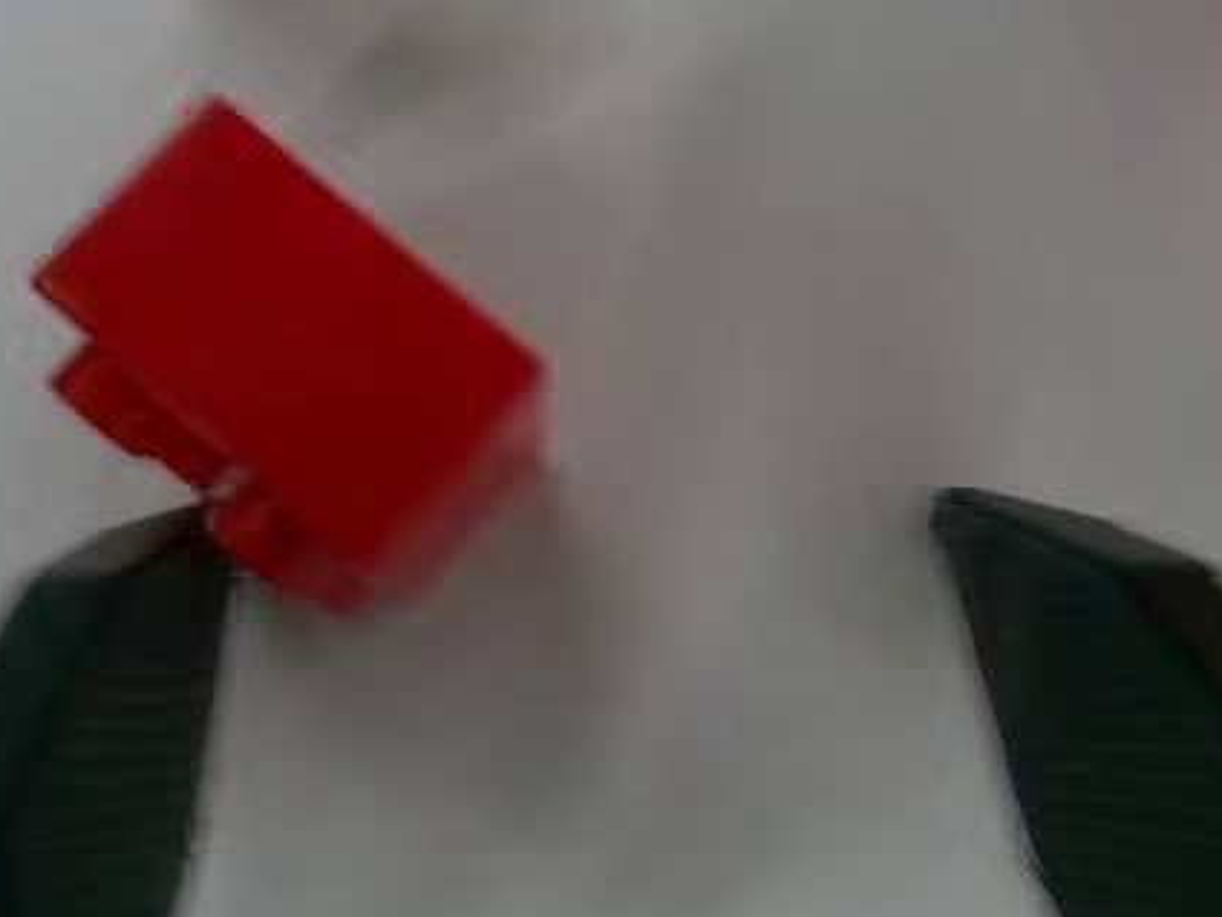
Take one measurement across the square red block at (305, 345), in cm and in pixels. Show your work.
Actual size ≈ 2.4 cm
Endpoints: (184, 478), (396, 246)
Size in the image = √((396 - 184)² + (478 - 246)²) = 314 px
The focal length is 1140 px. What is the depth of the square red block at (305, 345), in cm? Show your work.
Distance from the camera = focal length · actual size / size in the image = 1140 · 2.4 / 314 = 8.7 cm
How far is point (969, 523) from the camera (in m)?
0.095
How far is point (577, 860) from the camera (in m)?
0.101
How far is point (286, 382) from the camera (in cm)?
8.4
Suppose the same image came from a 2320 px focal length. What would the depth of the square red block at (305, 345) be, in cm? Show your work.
Distance from the camera = focal length · actual size / size in the image = 2320 · 2.4 / 314 = 17.7 cm
